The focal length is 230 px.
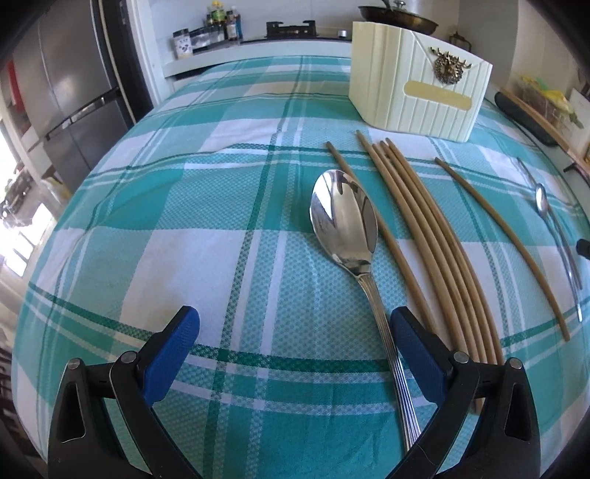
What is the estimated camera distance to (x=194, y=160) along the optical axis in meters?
0.196

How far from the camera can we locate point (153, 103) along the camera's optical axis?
0.534 m

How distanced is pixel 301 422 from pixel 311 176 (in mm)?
165

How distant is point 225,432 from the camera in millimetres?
78

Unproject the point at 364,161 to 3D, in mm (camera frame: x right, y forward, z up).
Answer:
(63, 184, 72)

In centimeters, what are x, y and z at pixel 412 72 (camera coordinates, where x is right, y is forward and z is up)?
(12.0, 15.6, 17.1)

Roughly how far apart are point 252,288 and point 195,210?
3.11 inches

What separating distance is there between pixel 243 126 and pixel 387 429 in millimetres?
289

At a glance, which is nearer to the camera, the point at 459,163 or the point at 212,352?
the point at 212,352

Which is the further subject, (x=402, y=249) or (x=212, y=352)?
(x=402, y=249)

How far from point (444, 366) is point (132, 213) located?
0.759 feet

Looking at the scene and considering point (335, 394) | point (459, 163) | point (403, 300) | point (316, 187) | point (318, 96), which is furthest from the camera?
point (318, 96)

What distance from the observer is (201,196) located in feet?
0.551

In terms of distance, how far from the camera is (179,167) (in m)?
0.191

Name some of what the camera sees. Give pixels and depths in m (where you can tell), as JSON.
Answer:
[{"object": "single chopstick", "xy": [512, 237]}, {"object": "large steel spoon", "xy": [344, 220], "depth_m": 0.129}, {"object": "cream utensil box", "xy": [416, 85], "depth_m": 0.166}, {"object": "fridge", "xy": [62, 81]}]

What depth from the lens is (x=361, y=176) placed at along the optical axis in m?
0.174

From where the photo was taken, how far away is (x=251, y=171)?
7.10 inches

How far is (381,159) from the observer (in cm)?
18.3
